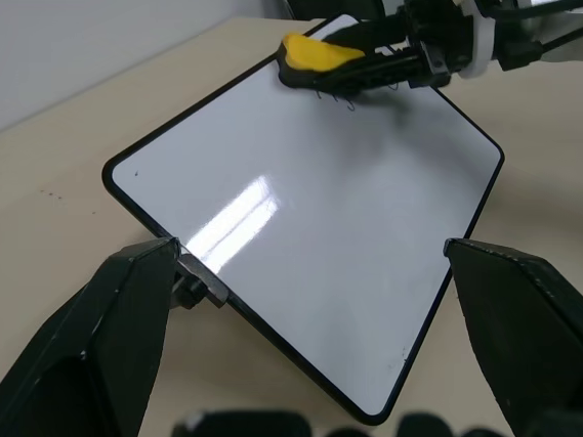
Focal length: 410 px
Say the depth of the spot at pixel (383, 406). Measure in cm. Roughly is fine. 21
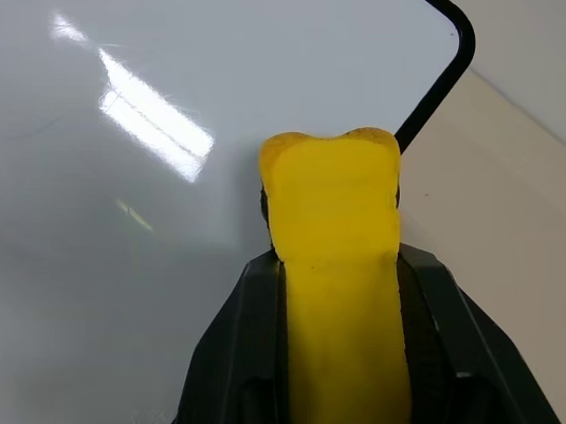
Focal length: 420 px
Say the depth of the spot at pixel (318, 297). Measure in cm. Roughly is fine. 8
